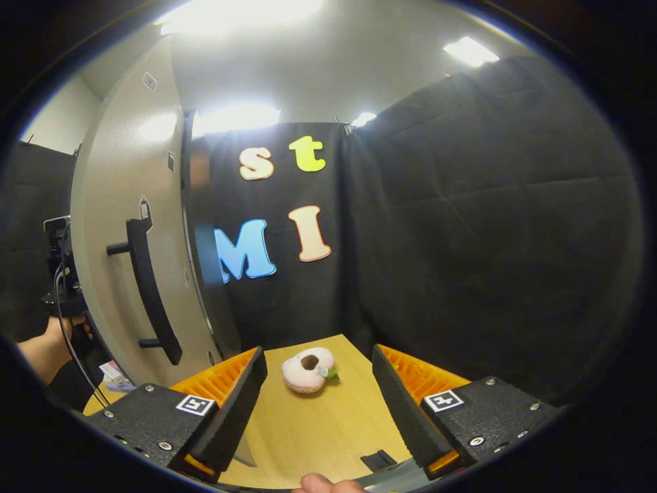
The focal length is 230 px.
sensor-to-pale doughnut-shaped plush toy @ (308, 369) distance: 55.1 centimeters.
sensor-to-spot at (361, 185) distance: 109.9 centimeters.
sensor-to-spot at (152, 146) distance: 22.7 centimeters.
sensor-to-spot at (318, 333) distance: 102.2 centimeters.
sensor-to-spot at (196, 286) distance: 41.3 centimeters.
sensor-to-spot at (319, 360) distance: 59.3 centimeters.
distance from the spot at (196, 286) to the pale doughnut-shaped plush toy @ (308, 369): 41.5 centimeters.
